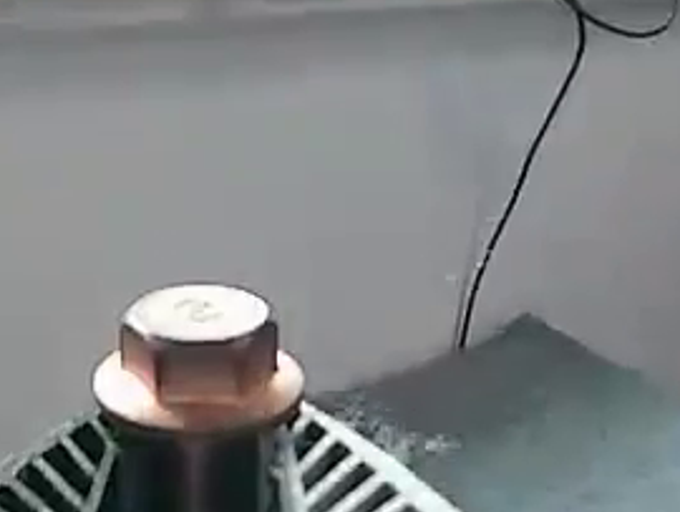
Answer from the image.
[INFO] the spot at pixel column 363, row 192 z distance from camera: 69.6 cm
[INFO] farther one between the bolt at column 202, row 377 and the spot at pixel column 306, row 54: the spot at pixel column 306, row 54
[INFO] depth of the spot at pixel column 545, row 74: 79.3 cm
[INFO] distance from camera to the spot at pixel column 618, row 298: 94.6 cm
